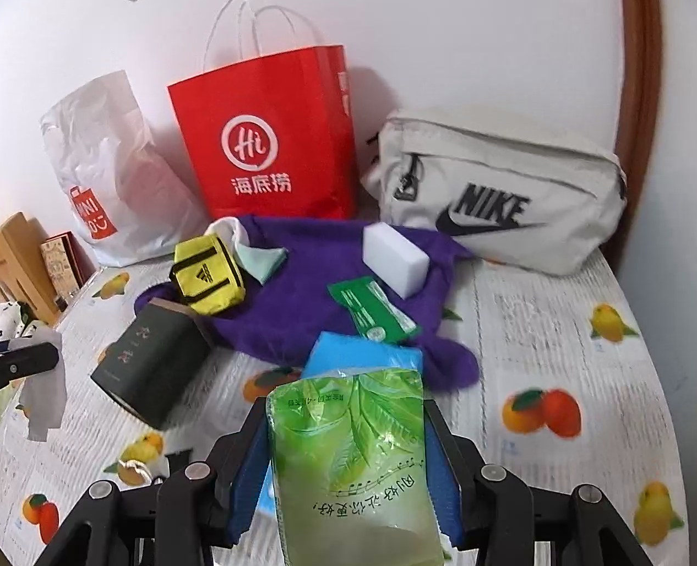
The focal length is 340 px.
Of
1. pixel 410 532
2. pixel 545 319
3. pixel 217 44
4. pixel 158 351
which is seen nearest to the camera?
pixel 410 532

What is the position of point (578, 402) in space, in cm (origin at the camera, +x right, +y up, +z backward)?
(22.1, -10.8, -25.5)

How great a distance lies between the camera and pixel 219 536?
57 mm

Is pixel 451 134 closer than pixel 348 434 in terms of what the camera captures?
No

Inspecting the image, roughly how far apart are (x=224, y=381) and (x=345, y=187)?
307 mm

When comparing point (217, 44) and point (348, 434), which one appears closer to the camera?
point (348, 434)

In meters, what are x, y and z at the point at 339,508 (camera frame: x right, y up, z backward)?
(-0.002, -0.067, -0.085)

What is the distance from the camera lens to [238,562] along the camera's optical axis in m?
0.182

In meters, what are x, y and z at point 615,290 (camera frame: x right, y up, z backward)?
(0.369, 0.002, -0.364)

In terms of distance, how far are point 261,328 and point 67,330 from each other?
0.390 metres

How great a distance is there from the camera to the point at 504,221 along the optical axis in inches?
14.96

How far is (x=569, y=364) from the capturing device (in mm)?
290

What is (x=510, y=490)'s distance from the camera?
0.209 ft

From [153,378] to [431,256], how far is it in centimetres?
32.2

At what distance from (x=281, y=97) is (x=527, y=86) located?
37.8cm

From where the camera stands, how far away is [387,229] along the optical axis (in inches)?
15.12

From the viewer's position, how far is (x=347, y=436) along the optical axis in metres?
0.097

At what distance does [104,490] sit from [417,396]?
0.099 meters

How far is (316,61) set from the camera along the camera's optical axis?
1.118ft

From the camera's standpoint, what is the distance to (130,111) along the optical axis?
37.8 centimetres

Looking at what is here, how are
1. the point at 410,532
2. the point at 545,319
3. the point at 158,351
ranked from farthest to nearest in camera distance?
the point at 545,319 → the point at 158,351 → the point at 410,532

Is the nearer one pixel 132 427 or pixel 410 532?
pixel 410 532

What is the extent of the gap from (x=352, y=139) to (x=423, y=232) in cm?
18.8
